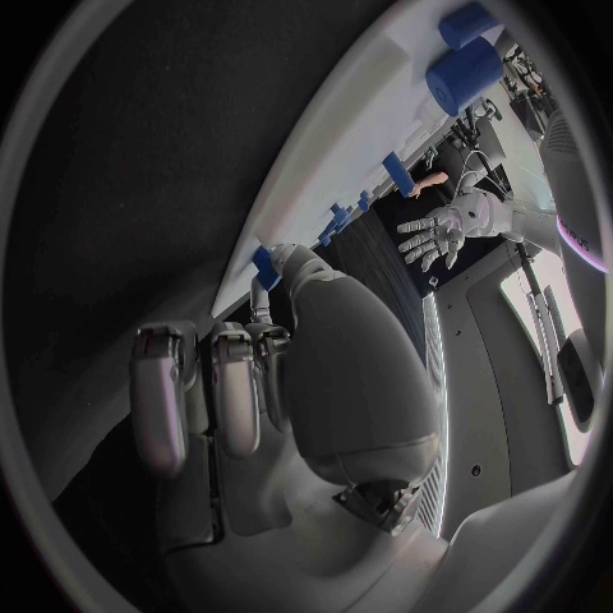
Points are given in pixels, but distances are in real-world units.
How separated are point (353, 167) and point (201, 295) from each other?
0.436 feet

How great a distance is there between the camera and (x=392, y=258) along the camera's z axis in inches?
86.55

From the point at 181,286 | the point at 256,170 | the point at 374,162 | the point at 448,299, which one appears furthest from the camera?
the point at 448,299

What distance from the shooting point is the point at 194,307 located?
0.127m

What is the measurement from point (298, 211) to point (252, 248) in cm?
4.6

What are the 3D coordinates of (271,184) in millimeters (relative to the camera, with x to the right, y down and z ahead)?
(-15, -49, 77)

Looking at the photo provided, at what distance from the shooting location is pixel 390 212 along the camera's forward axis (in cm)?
229.5

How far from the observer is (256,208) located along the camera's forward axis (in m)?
0.087

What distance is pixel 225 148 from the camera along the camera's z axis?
48 mm

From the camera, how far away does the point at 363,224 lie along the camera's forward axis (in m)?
1.804

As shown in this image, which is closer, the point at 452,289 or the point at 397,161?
the point at 397,161

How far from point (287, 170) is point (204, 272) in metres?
0.074

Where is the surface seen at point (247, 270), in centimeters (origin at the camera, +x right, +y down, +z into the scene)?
(-4.9, -2.6, 14.7)

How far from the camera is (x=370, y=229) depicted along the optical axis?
6.334ft

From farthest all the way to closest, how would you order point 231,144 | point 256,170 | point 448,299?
point 448,299 → point 256,170 → point 231,144

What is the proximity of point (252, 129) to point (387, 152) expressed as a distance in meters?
0.131

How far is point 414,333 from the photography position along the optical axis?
80.70 inches

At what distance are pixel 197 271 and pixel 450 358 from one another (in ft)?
8.818

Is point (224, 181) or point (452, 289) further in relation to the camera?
point (452, 289)

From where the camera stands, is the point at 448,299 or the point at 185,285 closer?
the point at 185,285

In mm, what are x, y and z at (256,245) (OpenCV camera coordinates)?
(-34, -36, 121)

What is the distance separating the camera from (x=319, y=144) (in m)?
0.060

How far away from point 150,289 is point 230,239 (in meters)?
0.053
